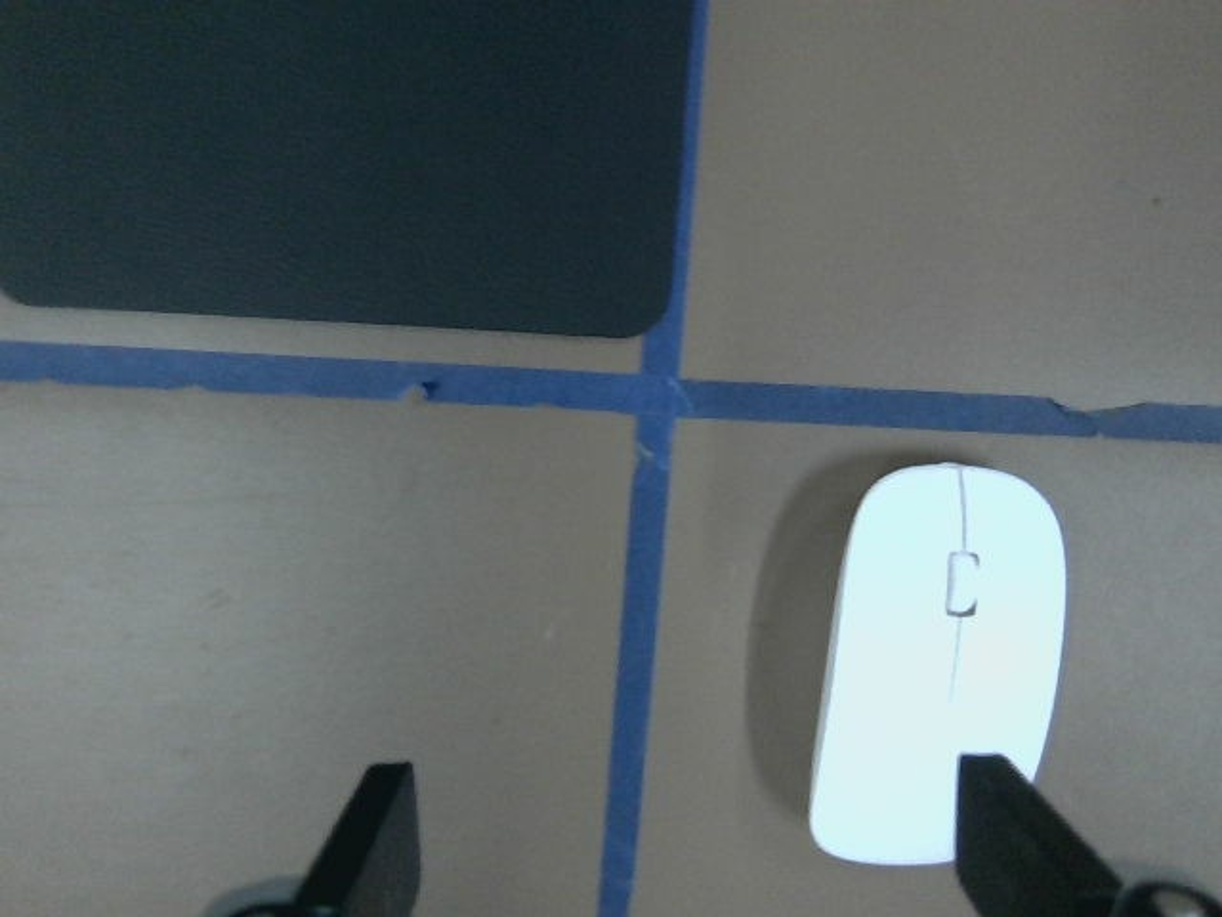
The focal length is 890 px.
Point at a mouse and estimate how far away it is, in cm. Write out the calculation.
Position in the image: (948, 619)
Edges: (915, 863), (970, 466)
Size in the image = √((970 - 915)² + (863 - 466)²) = 401 px
Actual size ≈ 10.7 cm
Depth = focal length × actual size / size in the image = 890 × 10.7 / 401 = 23.7 cm
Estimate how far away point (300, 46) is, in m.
0.205
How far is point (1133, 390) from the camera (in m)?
0.231
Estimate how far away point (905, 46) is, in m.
0.210
